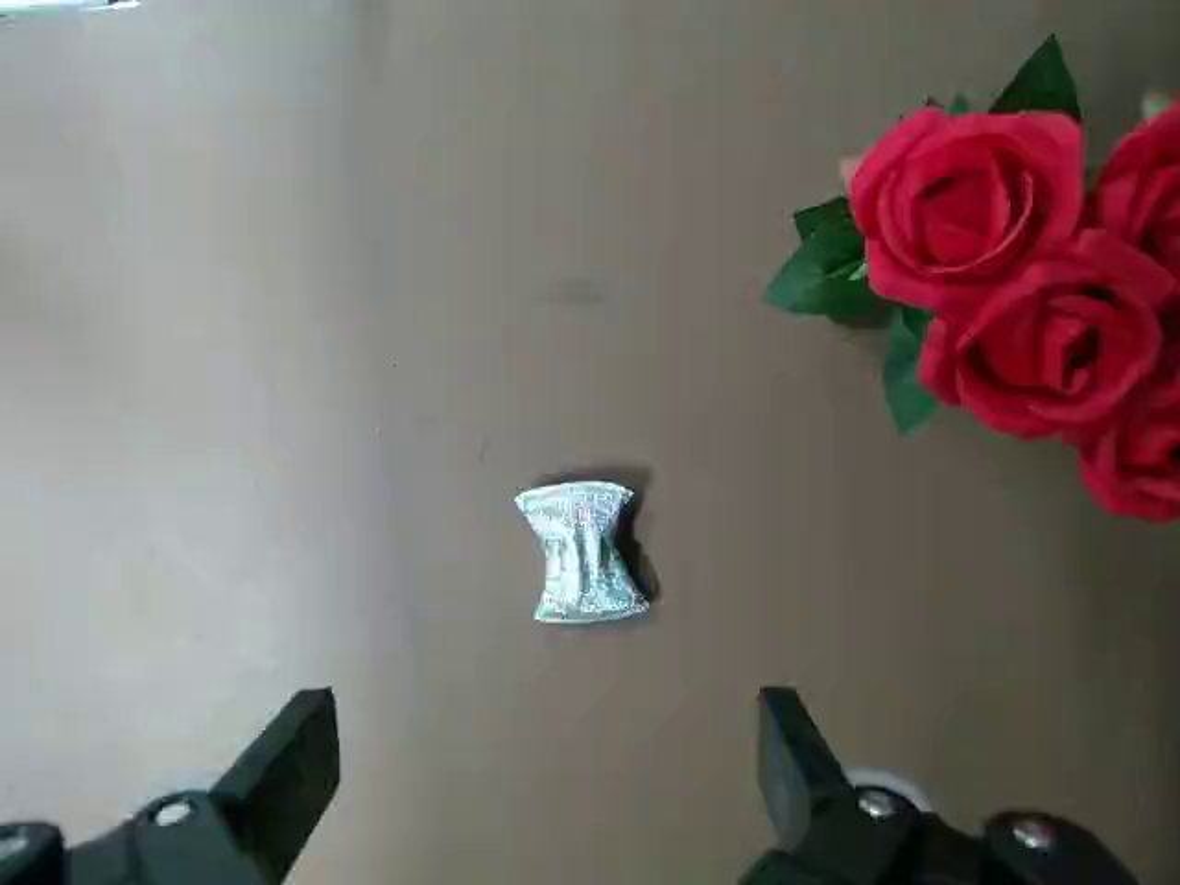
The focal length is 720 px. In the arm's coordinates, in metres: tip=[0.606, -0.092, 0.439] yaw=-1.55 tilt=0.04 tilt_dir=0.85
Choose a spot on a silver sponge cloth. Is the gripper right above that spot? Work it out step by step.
Silver sponge cloth: pixel (581, 550)
Where the gripper would land: (600, 465)
Offset right in the picture ≈ -0.014 m
Offset up in the picture ≈ -0.067 m
Picture right, in the arm's axes = (cos(yaw), sin(yaw)) = (cos(-1.55), sin(-1.55)) = (0.021, -1.000)
Picture up, in the arm's axes = (-sin(yaw), cos(yaw)) = (1.000, 0.021)
Move = offset right * picture right + offset up * picture up = -0.014 * (0.021, -1.000) + (-0.067) * (1.000, 0.021) = (-0.067, 0.013) m
New position = tip + move = (0.606, -0.092) + (-0.067, 0.013) = (0.539, -0.079) m
Distance to move = sqrt((-0.067)^2 + 0.013^2) = 0.068 m
Lined up (within 0.02 m)? 0.068 >= 0.02, so no
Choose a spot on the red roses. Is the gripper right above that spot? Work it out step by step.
Red roses: pixel (1033, 277)
Where the gripper would land: (600, 465)
Offset right in the picture ≈ 0.141 m
Offset up in the picture ≈ 0.099 m
Picture right, in the arm's axes = (cos(yaw), sin(yaw)) = (cos(-1.55), sin(-1.55)) = (0.021, -1.000)
Picture up, in the arm's axes = (-sin(yaw), cos(yaw)) = (1.000, 0.021)
Move = offset right * picture right + offset up * picture up = 0.141 * (0.021, -1.000) + 0.099 * (1.000, 0.021) = (0.102, -0.139) m
New position = tip + move = (0.606, -0.092) + (0.102, -0.139) = (0.708, -0.231) m
Distance to move = sqrt(0.102^2 + (-0.139)^2) = 0.172 m
Lined up (within 0.02 m)? 0.172 >= 0.02, so no
